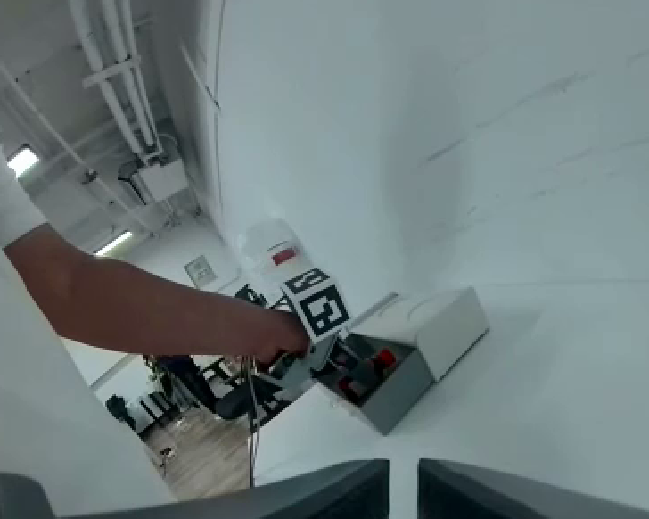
| the box near (421, 336) distance to camera (mm) | 303 |
| which nearer the spot at pixel (307, 252) or the spot at pixel (501, 95) | spot at pixel (501, 95) |
| nearer to lens (the spot at pixel (526, 218) / the spot at pixel (221, 218)) | spot at pixel (526, 218) |
| larger camera distance the spot at pixel (318, 289) or the spot at pixel (232, 428) | spot at pixel (232, 428) |
| depth at the spot at pixel (261, 138) (mm) | 1226 |
